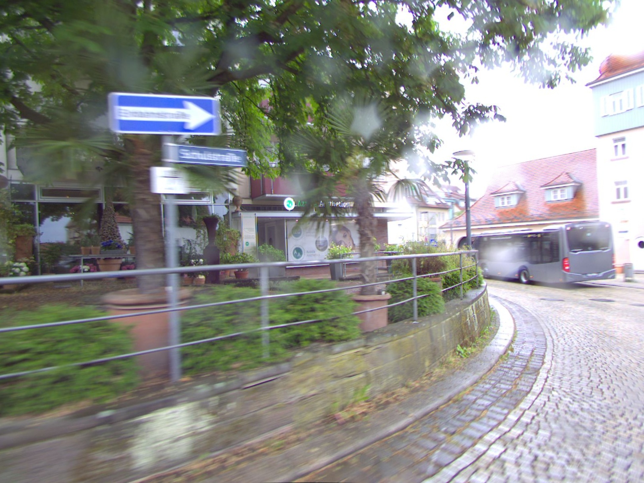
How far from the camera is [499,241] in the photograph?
2783 cm

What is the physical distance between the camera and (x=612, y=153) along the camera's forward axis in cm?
2940

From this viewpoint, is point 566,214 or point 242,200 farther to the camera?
point 566,214

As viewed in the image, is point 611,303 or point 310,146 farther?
point 611,303

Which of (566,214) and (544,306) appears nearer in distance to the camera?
(544,306)

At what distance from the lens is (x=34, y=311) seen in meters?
6.14

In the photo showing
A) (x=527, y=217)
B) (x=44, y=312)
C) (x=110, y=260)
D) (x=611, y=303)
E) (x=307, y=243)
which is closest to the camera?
(x=44, y=312)

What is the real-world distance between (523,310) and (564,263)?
392 inches

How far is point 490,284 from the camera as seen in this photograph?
68.1 feet

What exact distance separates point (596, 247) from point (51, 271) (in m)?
22.6

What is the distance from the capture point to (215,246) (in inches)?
395

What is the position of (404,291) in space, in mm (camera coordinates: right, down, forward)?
(1158, 672, 5611)

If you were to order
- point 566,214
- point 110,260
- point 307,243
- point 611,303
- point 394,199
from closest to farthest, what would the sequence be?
point 394,199 → point 110,260 → point 611,303 → point 307,243 → point 566,214

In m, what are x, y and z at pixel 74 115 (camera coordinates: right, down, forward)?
(-2.30, -1.12, 3.62)

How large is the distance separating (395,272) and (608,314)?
7401 mm

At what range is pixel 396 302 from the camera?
18.5 feet

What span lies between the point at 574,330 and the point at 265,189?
10314 millimetres

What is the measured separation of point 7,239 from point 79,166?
9.55 m

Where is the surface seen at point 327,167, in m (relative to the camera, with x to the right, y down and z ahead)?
(0.06, -0.92, 5.13)

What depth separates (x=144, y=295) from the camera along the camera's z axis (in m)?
3.55

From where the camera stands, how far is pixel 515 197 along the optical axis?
125ft

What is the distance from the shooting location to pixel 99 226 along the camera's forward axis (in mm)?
12010

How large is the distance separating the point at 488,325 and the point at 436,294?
86.1 inches
